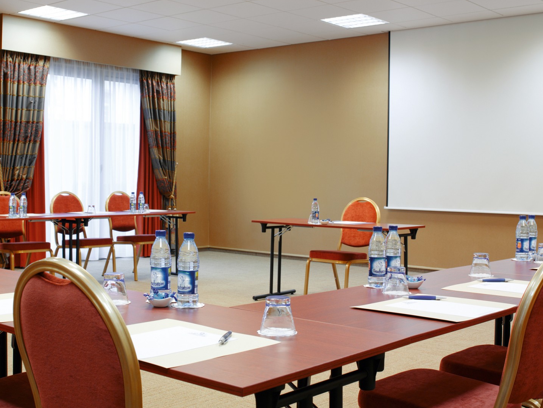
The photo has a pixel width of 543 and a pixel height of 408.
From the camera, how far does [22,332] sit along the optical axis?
145 cm

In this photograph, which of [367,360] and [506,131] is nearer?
[367,360]

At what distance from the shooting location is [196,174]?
1000 centimetres

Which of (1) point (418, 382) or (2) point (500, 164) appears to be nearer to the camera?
(1) point (418, 382)

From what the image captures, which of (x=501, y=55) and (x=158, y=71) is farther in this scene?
(x=158, y=71)

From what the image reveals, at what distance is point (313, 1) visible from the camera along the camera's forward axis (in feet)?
22.9

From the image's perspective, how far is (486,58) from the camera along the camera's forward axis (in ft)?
24.9

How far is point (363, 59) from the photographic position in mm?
8590

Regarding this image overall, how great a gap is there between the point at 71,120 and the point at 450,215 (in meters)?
4.82

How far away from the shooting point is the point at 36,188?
8058mm

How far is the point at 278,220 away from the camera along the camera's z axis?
628 centimetres

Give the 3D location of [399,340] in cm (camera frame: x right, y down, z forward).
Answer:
(32, 34, 165)

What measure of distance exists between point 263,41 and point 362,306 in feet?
24.3

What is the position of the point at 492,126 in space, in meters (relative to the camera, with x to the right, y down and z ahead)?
(2.50, -0.87, 7.57)

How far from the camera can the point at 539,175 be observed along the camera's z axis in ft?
23.9

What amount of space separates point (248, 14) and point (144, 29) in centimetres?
155

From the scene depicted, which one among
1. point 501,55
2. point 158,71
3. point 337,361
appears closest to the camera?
point 337,361

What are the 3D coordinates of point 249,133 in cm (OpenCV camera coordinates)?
(-32, -102, 973)

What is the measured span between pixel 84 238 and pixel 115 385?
656 centimetres

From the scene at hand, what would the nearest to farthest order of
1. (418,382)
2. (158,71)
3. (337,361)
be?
(337,361)
(418,382)
(158,71)

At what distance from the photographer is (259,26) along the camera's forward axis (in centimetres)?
818

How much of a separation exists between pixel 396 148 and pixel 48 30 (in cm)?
443

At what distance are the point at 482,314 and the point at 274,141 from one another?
7603 millimetres
